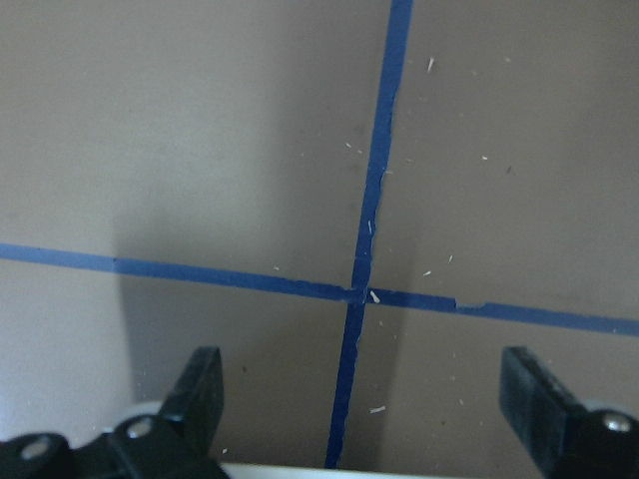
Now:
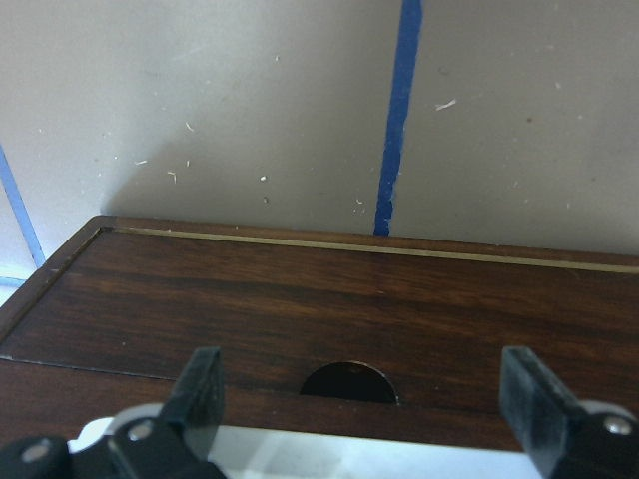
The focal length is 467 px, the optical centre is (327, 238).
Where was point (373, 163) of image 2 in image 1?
[320, 448]
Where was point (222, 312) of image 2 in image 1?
out of view
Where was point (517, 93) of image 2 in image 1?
[433, 406]
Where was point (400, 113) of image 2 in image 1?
[342, 413]
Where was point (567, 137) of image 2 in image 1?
[474, 438]
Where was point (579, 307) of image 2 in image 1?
out of view
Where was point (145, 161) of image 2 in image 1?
hidden
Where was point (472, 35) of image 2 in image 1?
[396, 366]
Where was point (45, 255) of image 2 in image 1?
out of view
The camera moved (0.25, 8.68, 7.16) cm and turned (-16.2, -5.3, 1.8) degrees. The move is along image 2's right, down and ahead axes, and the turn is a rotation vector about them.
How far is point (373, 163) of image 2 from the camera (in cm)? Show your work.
Same point in image 1: (320, 448)
Lens distortion: small
Without the rotation = (320, 448) rotated by (16.2, 5.3, -1.8) degrees = (367, 304)
Parallax in y = 304 - 163 = 141 px
Pixels from centre = 304 - 238 = 66 px
Depth = (focal length * move down - pixels from centre * move ahead) / parallax = (467 * 8.68 - 66 * 7.16) / 141 = (4053.56 - 472.56) / 141 = 3581 / 141 = 25.4 cm
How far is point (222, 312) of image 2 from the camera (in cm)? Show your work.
Same point in image 1: out of view, so can't triangulate
Depth by eye: about 23.2 cm
